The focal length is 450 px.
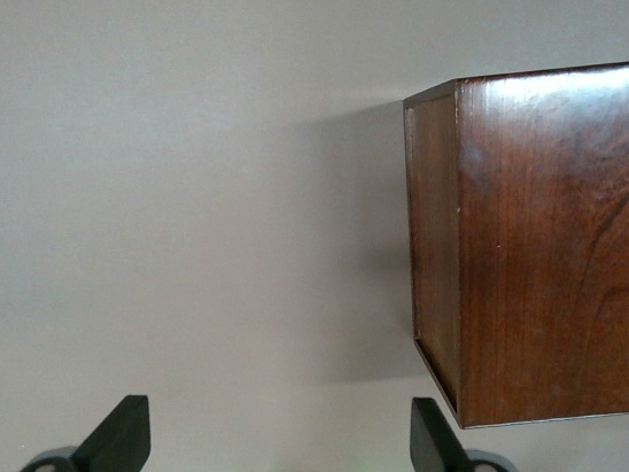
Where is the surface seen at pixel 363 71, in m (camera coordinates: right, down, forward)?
(0.064, -0.214, 0.591)

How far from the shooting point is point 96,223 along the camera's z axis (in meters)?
0.63

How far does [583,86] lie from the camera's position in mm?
393

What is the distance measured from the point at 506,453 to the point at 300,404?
0.35m

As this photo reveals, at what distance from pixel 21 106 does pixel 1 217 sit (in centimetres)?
15.9

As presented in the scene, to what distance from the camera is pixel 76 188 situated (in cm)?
61.5

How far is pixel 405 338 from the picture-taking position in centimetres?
66.9

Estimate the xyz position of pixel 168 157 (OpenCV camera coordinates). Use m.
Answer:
(-0.201, -0.106, 0.609)

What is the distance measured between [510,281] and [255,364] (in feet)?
1.32

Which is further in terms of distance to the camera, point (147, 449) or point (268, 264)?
point (268, 264)

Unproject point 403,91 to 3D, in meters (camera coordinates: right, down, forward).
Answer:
(0.117, -0.191, 0.596)

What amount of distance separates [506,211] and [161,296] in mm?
481

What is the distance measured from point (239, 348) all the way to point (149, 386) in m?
0.16

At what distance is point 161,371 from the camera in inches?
26.57

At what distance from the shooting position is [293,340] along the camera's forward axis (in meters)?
0.67

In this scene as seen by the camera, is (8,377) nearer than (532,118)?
No

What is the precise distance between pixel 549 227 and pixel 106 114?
55.3 centimetres

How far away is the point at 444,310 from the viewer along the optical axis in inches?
19.26

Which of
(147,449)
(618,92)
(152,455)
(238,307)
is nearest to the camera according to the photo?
(147,449)

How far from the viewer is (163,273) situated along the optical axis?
2.109 ft

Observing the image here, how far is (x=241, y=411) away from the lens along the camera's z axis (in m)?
0.69

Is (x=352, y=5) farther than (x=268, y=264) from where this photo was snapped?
No

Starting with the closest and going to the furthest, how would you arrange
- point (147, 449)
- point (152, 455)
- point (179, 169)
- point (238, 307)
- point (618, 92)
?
1. point (147, 449)
2. point (618, 92)
3. point (179, 169)
4. point (238, 307)
5. point (152, 455)
